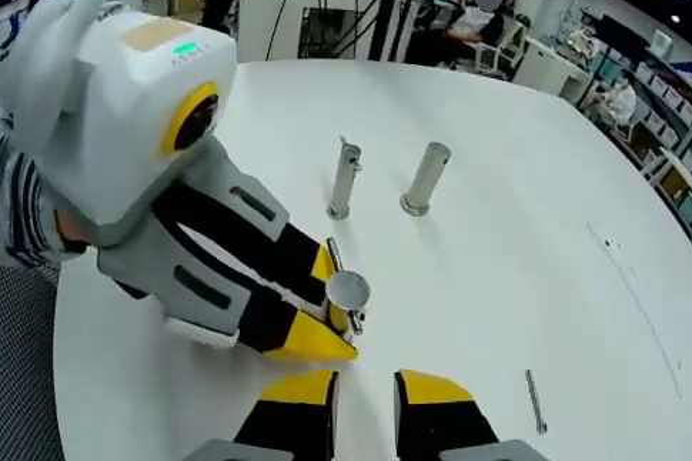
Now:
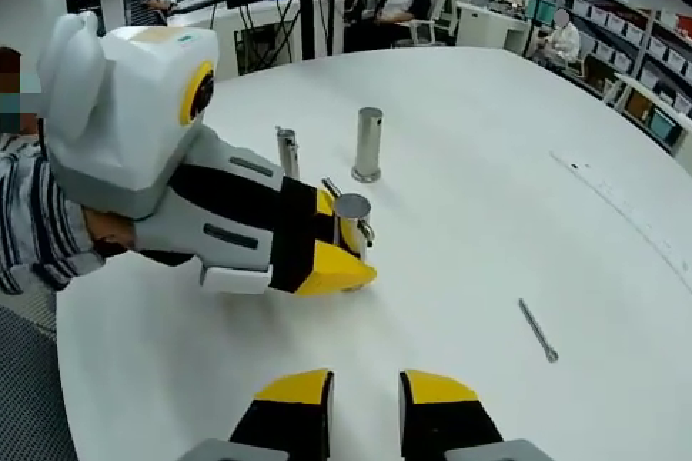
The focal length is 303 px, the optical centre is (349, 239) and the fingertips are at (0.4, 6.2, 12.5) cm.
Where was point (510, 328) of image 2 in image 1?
[512, 395]
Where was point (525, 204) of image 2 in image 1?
[555, 275]
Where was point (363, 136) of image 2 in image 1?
[425, 170]
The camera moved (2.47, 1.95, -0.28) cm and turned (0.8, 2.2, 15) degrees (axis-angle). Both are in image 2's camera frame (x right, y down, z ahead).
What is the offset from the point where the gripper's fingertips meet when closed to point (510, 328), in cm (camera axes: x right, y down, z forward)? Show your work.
Match in image 1: (512, 395)
Lens distortion: too large to triangulate
Depth by eye ≈ 17.6 cm
Right of the camera ≈ 10.8 cm
Down from the camera ≈ 6.0 cm
Offset = (right, down, depth) - fingertips = (10.8, 6.0, 17.6) - (0.4, 6.2, 12.5) = (10.4, -0.2, 5.1) cm
Would the fingertips close on that exact spot? no
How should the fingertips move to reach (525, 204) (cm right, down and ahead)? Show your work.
Match in image 1: (555, 275)
Lens distortion: large, but it mostly cancels out here
Without the rotation = (555, 275) rotated by (-0.8, -2.2, -15) degrees = (541, 227)
Disparity in y = 227 - 204 = 23 px
Pixels from centre = 227 - 239 = -12 px
Depth = (focal length × move down - pixels from centre × move ahead) / disparity = (303 × 1.95 - (-12) × (-0.28)) / 23 = (590.85 - 3.36) / 23 = 587.49 / 23 = 25.5 cm
Right of the camera ≈ 17.0 cm
Down from the camera ≈ -3.3 cm
Offset = (right, down, depth) - fingertips = (17.0, -3.3, 25.5) - (0.4, 6.2, 12.5) = (16.6, -9.5, 13.0) cm
Would the fingertips close on that exact spot? no
